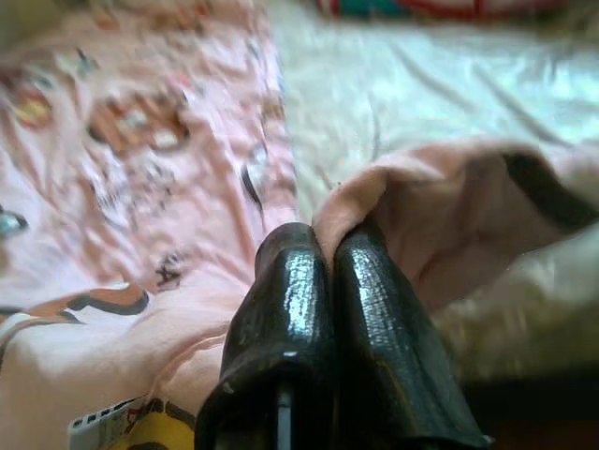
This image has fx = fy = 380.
### whether the surface at (x=400, y=132) is farther from the viewer than the surface at (x=57, y=213)
yes

### whether the surface at (x=402, y=131) is farther from the viewer than the surface at (x=181, y=194)
yes

### whether the surface at (x=90, y=50) is farther from the viewer than the surface at (x=300, y=24)
no

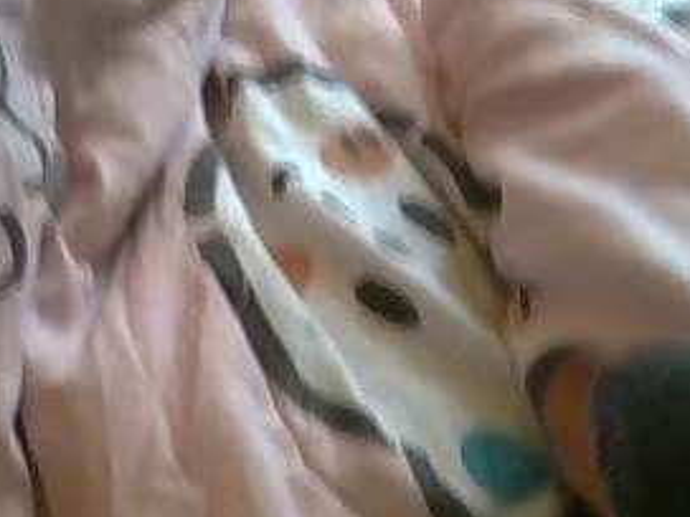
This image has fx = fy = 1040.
### whether the surface at (x=442, y=219) is farther from the viewer than the surface at (x=173, y=198)
yes

### whether the surface at (x=397, y=254) is farther from the viewer than the surface at (x=427, y=115)
no

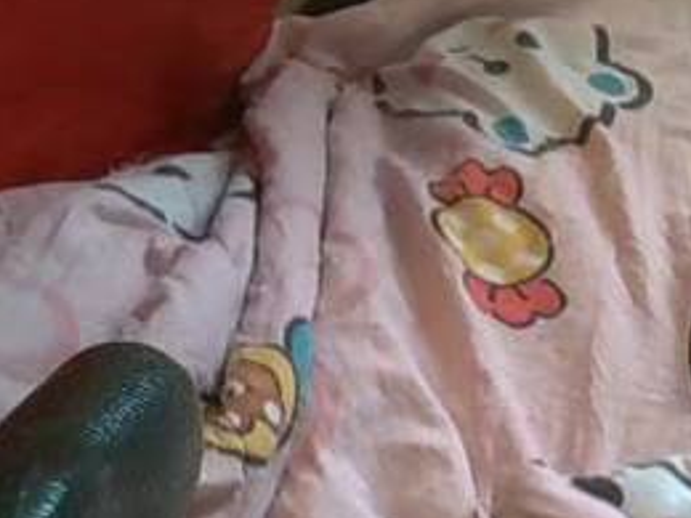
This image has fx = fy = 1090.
### whether the surface at (x=115, y=107) is farther from the viewer than the surface at (x=3, y=17)
yes

### whether the surface at (x=115, y=330) is farther from the viewer than the surface at (x=649, y=150)
no

